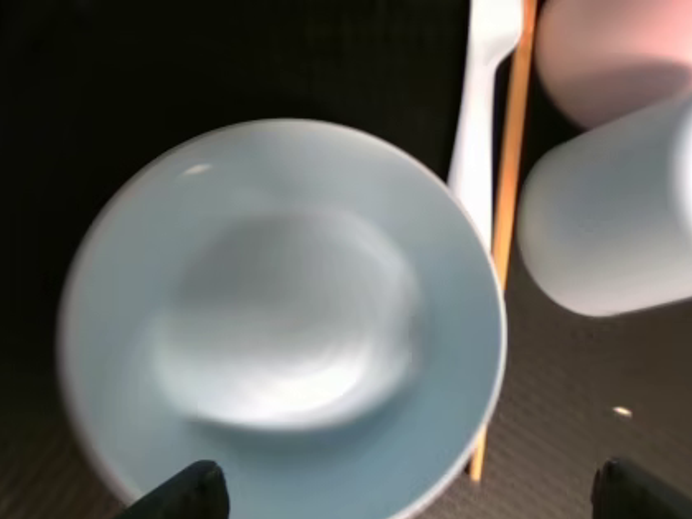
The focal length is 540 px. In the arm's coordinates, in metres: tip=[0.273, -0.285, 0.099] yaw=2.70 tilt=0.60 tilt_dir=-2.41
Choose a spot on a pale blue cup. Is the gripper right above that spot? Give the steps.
Pale blue cup: at (282, 338)
Spot straight below the gripper: (336, 416)
Gap right in the image ≈ -0.020 m
Gap up in the image ≈ 0.027 m
Image right, in the arm's axes = (cos(yaw), sin(yaw)) = (cos(2.70), sin(2.70)) = (-0.904, 0.427)
Image up, in the arm's axes = (-sin(yaw), cos(yaw)) = (-0.427, -0.904)
Move = gap right * image right + gap up * image up = -0.020 * (-0.904, 0.427) + 0.027 * (-0.427, -0.904) = (0.007, -0.033) m
Goal = tip + move = (0.273, -0.285) + (0.007, -0.033) = (0.280, -0.318) m
Distance to move = sqrt(0.007^2 + (-0.033)^2) = 0.034 m
Lined up (within 0.02 m)? 0.034 >= 0.02, so no
